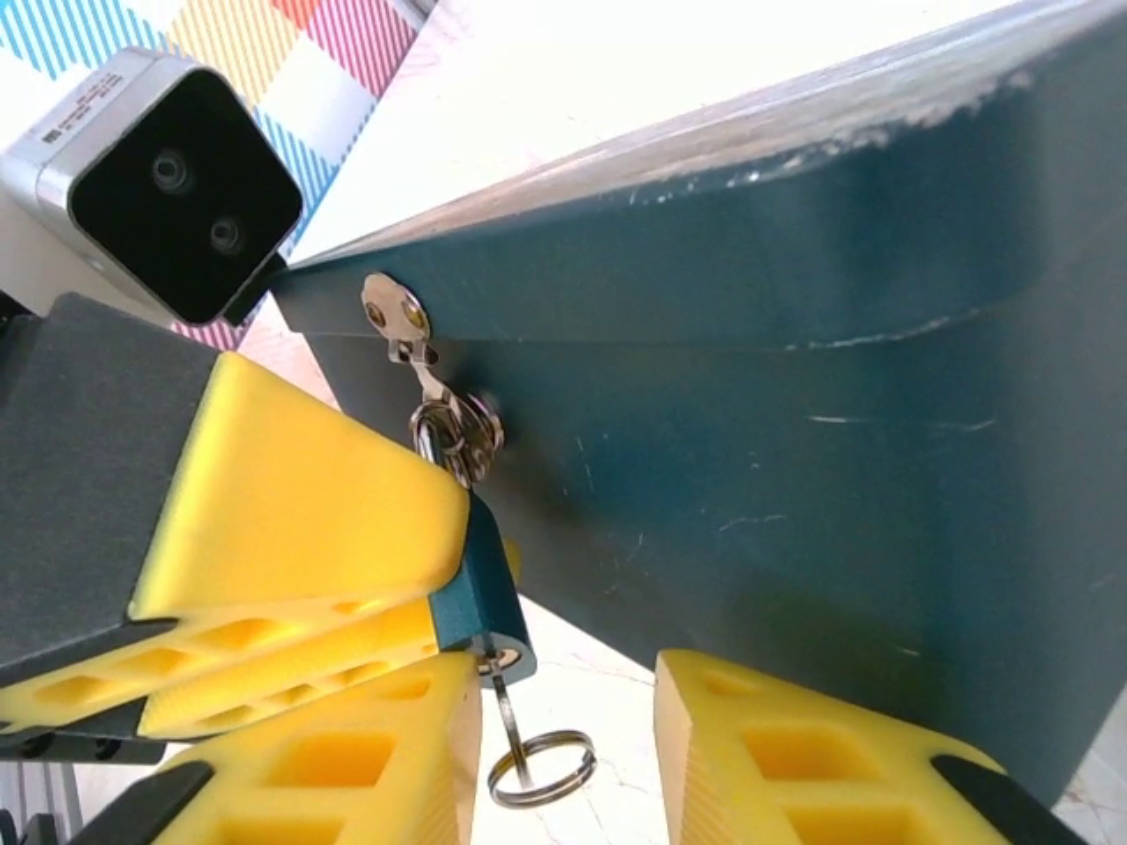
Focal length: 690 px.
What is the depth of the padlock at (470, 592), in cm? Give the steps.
True size ≈ 1.2 cm
Opposite edges: (430, 604), (513, 580)
Size in the image = √((513 − 430)² + (604 − 580)²) = 86 px
Distance from the camera = focal length × true size ÷ size in the image = 690 × 1.2 ÷ 86 = 9.6 cm
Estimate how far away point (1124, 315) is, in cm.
6.5
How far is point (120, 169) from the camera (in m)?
0.130
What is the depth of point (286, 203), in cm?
16.2
